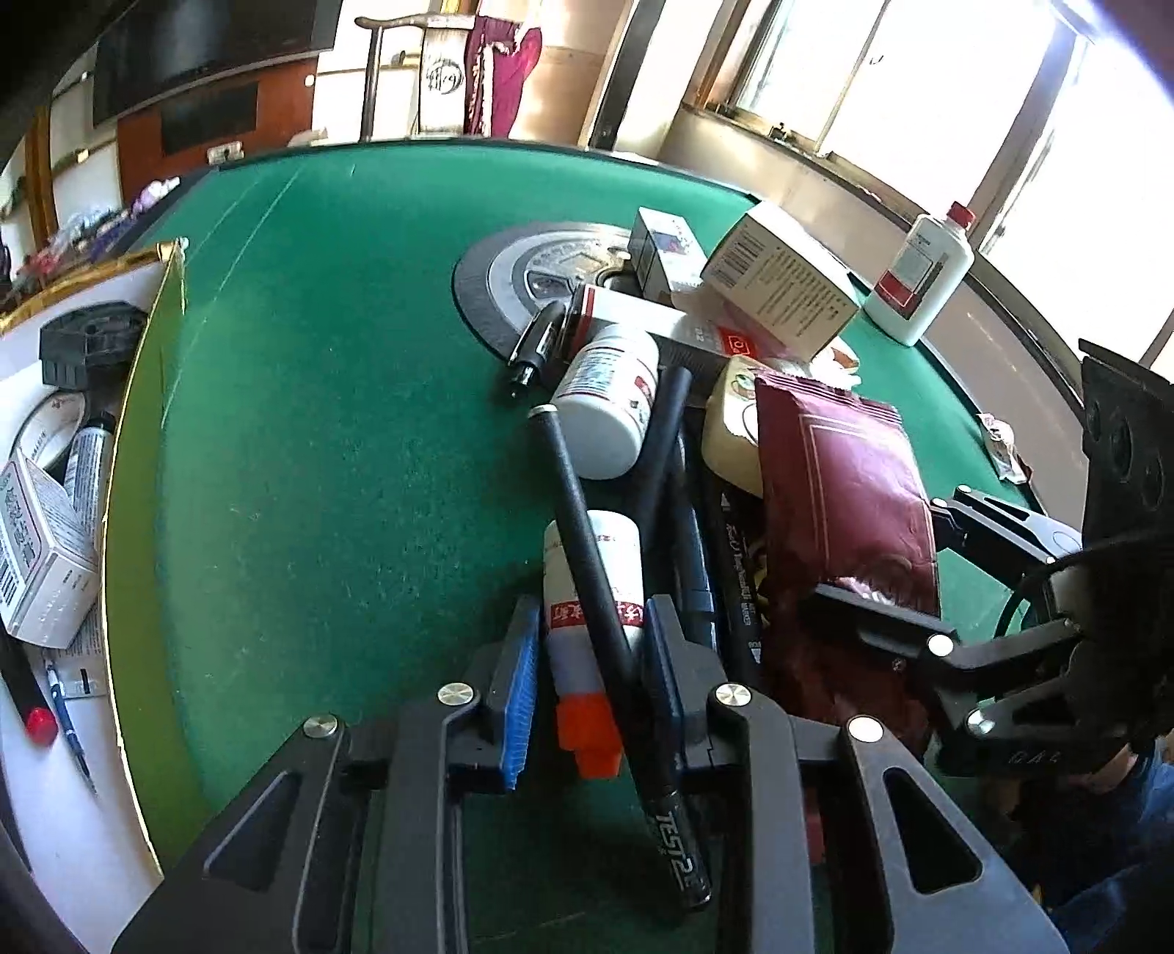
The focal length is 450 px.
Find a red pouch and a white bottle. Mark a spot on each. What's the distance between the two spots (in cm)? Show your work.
Red pouch: pixel (850, 521), depth: about 12.2 cm
White bottle: pixel (605, 395), depth: about 13.7 cm
Offset in the image plane: about 8.4 cm
Depth offset = 13.7 - 12.2 = 1.5 cm
Straight-line distance = sqrt(offset in the image plane^2 + depth offset^2) = sqrt(8.4^2 + 1.5^2) = 8.5 cm
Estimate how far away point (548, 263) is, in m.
0.245
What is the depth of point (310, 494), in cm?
12.5
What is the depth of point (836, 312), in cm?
17.3
